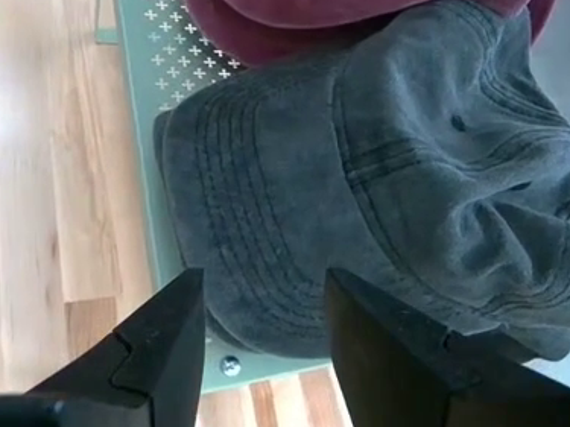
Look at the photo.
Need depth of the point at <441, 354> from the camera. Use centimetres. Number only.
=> 7.0
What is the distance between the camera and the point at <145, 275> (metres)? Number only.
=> 0.386
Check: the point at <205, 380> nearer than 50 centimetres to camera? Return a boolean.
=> true
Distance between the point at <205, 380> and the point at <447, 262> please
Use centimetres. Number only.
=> 12.2
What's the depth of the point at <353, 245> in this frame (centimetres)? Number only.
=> 20.8
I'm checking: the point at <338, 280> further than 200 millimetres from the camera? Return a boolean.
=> false
